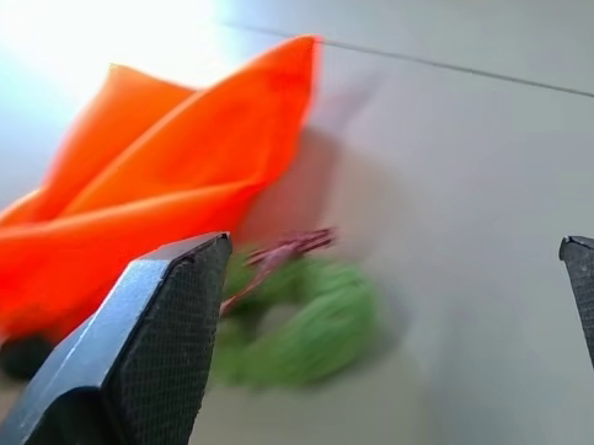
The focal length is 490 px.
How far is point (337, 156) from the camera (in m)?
0.249
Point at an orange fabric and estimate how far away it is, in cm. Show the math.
Pixel: (134, 186)
Edges: (6, 334), (252, 61)
Span in the image = sqrt((252 - 6)^2 + (334 - 61)^2) = 367 px
Actual span ≈ 15.3 cm
Distance from the camera = focal length * actual span / span in the image = 490 * 15.3 / 367 = 20.4 cm
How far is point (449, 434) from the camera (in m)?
0.147
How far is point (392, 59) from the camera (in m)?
0.301
